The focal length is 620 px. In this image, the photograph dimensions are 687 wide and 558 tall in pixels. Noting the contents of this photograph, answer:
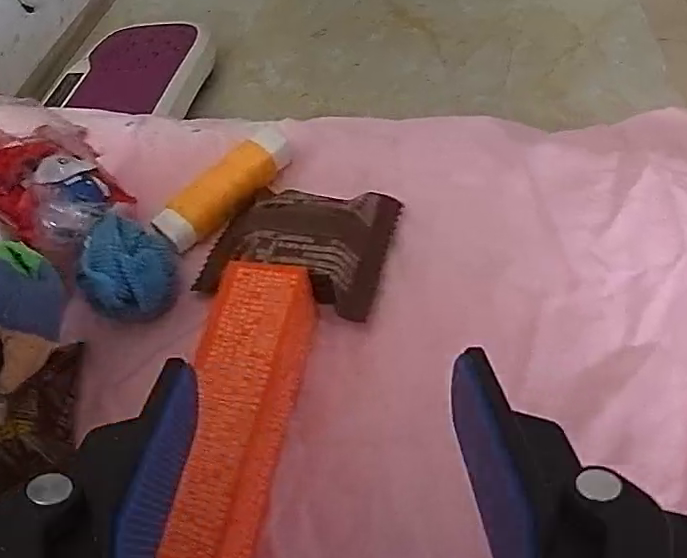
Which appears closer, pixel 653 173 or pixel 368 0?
pixel 653 173

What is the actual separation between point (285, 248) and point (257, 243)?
0.035ft

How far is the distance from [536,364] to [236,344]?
0.277 feet

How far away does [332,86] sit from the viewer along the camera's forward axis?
4.905 ft

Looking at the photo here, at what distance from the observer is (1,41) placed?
1381mm

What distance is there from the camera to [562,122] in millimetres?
1344

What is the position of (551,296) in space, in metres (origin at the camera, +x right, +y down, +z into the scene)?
(0.064, 0.006, 0.181)

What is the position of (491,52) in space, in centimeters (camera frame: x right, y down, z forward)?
(40.1, -59.6, 152.7)

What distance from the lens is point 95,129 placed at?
25.6cm

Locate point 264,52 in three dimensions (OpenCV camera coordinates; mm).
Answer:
(-219, -628, 1618)

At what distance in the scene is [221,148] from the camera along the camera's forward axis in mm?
239

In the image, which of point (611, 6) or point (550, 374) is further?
point (611, 6)

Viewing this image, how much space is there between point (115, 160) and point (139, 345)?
0.092 meters

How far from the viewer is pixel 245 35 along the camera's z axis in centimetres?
168.2

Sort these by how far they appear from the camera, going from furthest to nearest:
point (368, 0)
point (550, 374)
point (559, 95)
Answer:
point (368, 0), point (559, 95), point (550, 374)

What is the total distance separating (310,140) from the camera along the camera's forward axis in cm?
23.9

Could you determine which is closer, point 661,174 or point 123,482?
point 123,482

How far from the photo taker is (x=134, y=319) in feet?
0.631

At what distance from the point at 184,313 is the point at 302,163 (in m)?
0.075

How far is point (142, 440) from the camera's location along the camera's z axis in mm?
92

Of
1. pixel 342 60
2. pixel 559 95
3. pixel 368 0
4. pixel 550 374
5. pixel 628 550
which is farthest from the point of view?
pixel 368 0

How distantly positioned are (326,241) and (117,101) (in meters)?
1.316

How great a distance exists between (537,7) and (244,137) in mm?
1704
